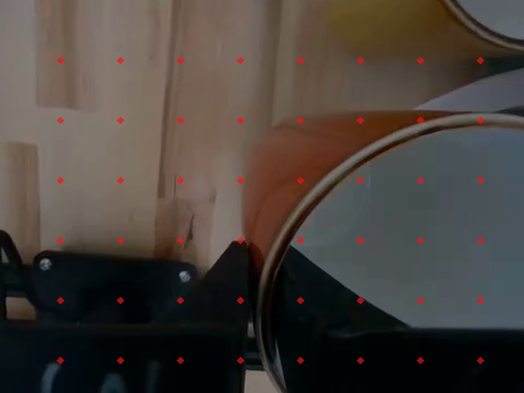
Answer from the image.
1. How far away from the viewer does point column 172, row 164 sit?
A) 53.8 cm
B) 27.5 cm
B)
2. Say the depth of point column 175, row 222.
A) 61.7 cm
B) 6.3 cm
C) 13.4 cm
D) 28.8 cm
D)
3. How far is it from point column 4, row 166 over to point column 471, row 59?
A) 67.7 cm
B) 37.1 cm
B)
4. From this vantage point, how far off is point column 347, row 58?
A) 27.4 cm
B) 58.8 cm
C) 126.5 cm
A)
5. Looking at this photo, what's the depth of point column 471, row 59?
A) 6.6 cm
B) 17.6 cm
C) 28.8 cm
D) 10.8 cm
C)
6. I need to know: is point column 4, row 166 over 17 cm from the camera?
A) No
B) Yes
B)
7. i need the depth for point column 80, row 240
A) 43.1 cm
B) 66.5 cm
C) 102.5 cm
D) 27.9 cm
D)
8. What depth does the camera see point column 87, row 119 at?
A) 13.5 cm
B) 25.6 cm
B)
